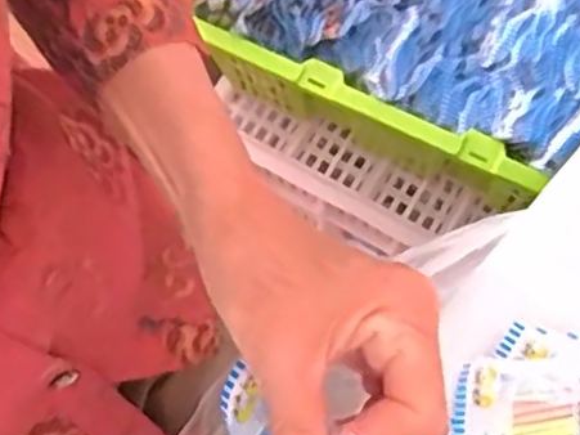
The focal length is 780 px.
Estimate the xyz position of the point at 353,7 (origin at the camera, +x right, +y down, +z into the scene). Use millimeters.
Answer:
(57, -188, 696)

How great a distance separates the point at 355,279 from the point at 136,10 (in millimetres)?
152

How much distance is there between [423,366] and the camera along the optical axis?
0.260 metres

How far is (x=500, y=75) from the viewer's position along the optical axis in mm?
684

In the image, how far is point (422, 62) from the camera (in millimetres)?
678

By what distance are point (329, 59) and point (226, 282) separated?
458 mm

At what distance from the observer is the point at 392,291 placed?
267 millimetres

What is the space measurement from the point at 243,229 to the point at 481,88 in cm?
46.3

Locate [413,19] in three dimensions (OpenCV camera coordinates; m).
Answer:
(0.110, -0.175, 0.689)

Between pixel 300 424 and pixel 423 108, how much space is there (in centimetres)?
46.3

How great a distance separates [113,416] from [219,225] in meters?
0.211

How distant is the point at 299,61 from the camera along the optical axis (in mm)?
687

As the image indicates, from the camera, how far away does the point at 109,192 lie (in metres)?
0.469

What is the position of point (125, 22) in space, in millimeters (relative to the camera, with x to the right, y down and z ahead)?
(-69, -82, 329)

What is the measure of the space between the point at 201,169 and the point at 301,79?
0.401 metres

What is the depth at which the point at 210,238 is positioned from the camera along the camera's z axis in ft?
0.927

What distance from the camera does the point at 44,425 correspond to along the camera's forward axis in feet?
1.308

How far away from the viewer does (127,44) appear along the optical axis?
32.9cm
